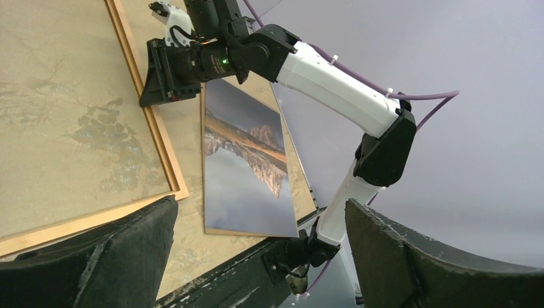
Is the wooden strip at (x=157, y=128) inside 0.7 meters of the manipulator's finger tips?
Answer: Yes
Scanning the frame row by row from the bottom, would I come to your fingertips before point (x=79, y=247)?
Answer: No
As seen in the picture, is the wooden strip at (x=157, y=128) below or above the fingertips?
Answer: Above
